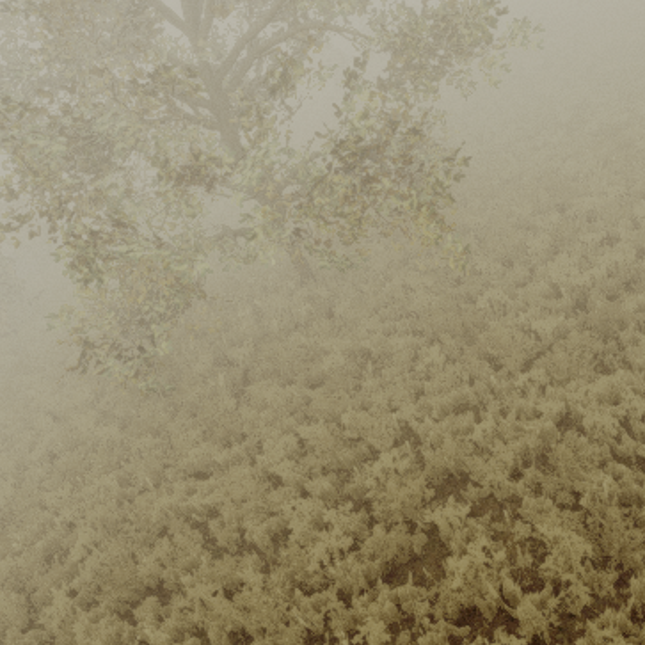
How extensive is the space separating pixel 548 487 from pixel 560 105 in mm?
14698

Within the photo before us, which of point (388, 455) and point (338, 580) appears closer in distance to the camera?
point (338, 580)

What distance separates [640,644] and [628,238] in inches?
290

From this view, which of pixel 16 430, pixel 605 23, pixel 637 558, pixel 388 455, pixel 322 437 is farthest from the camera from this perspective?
pixel 605 23

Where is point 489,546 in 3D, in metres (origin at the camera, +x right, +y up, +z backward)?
(1.83, -2.43, -6.41)

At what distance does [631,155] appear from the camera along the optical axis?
13011 millimetres

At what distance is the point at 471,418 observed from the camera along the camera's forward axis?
27.8 feet

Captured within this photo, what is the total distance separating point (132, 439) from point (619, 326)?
29.9 ft

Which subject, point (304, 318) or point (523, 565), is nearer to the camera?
point (523, 565)

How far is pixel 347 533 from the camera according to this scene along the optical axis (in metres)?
7.79

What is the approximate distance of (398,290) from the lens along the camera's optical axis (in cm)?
1172

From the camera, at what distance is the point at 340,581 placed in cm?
716

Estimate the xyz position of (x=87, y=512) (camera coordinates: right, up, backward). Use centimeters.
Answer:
(-397, -319, -988)

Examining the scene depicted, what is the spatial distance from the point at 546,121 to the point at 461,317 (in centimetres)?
1078

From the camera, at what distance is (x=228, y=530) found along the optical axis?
28.0ft

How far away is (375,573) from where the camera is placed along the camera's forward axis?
7.21 metres

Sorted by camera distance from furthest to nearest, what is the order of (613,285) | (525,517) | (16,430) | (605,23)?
(605,23)
(16,430)
(613,285)
(525,517)

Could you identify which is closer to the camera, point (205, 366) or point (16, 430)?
point (205, 366)

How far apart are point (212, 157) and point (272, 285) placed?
19.4ft

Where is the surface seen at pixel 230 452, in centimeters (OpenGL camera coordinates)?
(-159, -220, -997)

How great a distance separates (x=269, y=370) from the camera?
1179 centimetres

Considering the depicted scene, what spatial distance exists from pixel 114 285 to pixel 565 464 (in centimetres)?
1680

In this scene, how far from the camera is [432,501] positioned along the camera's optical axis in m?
7.43
